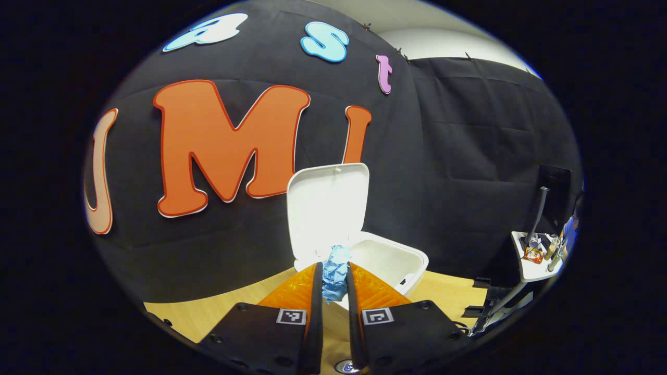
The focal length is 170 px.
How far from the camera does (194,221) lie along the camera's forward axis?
9.90 inches

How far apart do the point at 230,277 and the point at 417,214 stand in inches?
44.44

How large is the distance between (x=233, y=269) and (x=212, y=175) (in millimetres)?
283

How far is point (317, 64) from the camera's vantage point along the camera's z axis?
37.8 centimetres

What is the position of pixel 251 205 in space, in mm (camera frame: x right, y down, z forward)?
(-190, 40, 354)

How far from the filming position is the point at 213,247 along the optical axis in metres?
0.293

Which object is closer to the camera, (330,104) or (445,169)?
(330,104)

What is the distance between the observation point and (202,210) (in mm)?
265

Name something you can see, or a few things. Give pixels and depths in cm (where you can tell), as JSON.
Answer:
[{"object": "small white side table", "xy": [538, 272]}, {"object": "crumpled blue paper", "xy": [336, 273], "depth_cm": 11.9}, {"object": "white garbage bin", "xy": [388, 263], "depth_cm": 34.5}]

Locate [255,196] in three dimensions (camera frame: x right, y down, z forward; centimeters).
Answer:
(-17.9, 1.5, 35.6)

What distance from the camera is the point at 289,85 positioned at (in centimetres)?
33.9

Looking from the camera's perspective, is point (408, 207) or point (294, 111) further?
point (408, 207)

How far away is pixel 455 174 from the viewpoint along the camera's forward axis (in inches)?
33.49

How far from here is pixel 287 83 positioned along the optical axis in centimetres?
33.3

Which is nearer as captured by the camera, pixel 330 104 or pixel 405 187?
pixel 330 104

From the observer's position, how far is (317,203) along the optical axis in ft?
0.951

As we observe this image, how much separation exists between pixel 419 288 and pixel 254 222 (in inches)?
23.70

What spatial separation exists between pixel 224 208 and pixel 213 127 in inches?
7.69
